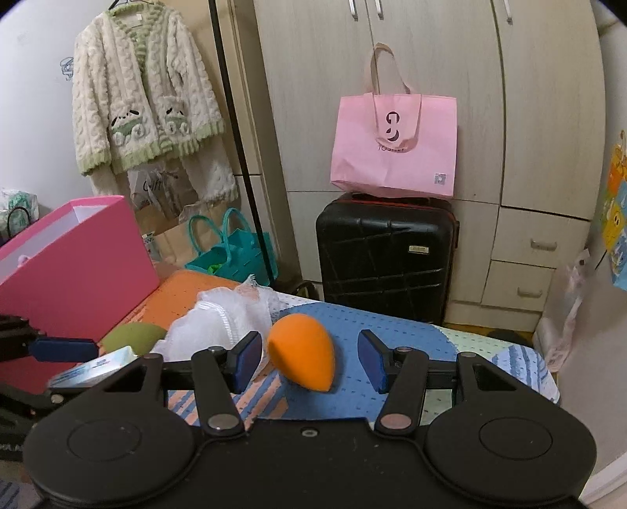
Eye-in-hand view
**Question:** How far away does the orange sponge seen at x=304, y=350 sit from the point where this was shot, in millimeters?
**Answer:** Estimated at 167 mm.

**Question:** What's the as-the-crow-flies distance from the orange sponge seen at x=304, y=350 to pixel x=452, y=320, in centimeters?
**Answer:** Straight line: 101.1 cm.

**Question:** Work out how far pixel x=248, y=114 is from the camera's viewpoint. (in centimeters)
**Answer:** It's about 99.6 cm away.

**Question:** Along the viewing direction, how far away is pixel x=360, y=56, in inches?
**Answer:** Approximately 25.1 in.

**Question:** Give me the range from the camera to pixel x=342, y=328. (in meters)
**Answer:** The depth is 0.219 m.

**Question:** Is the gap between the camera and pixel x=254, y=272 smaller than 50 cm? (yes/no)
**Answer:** No.

